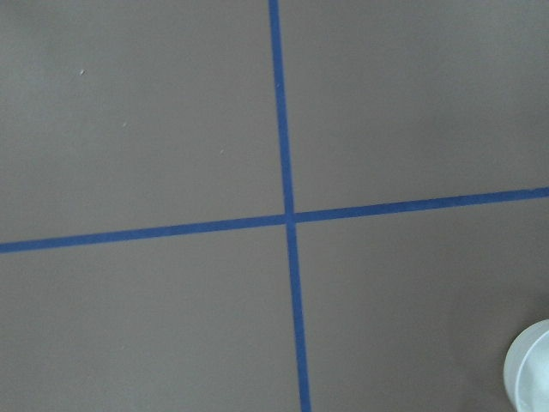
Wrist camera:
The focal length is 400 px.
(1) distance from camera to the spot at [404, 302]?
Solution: Approx. 39.3 cm.
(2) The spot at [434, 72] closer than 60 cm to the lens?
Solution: Yes.
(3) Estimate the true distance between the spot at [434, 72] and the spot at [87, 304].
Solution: Approx. 42.2 cm.
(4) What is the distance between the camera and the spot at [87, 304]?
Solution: Approx. 39.9 cm.
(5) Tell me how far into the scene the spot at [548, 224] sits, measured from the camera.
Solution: Approx. 39.2 cm.
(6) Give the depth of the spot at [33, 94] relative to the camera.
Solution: Approx. 41.7 cm.
